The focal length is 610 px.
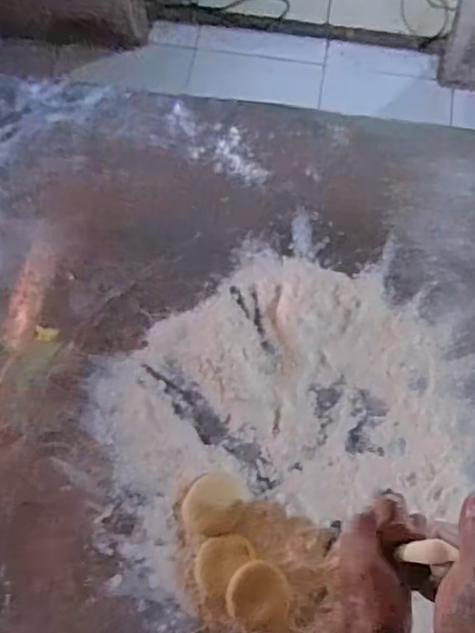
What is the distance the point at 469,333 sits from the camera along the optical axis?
58.4 cm

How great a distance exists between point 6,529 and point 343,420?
316mm

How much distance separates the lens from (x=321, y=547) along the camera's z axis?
1.628 ft

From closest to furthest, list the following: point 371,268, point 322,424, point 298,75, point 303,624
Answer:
point 303,624 → point 322,424 → point 371,268 → point 298,75

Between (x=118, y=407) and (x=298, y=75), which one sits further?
(x=298, y=75)

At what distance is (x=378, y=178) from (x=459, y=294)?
0.158 meters

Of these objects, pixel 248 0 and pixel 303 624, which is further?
pixel 248 0

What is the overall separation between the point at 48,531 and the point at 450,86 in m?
1.831

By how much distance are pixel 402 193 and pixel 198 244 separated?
8.87 inches

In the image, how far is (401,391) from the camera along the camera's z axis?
56.1 cm

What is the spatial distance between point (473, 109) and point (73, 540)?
1.816 meters

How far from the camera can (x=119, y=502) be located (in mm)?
544

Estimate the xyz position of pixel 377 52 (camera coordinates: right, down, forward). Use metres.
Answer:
(0.474, -0.839, 2.096)

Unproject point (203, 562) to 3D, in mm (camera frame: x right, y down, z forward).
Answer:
(-28, 212, 502)

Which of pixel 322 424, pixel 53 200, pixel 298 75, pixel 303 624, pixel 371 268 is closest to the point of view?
pixel 303 624

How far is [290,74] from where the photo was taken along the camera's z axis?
201.3 centimetres

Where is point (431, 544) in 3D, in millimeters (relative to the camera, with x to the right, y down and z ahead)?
(122, 145, 354)

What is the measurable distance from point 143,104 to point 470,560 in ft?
1.959

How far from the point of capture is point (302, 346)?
1.920ft

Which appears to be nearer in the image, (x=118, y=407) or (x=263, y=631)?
(x=263, y=631)

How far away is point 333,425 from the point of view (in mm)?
552

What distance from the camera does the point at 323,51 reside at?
2.103 m

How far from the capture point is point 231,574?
495 millimetres
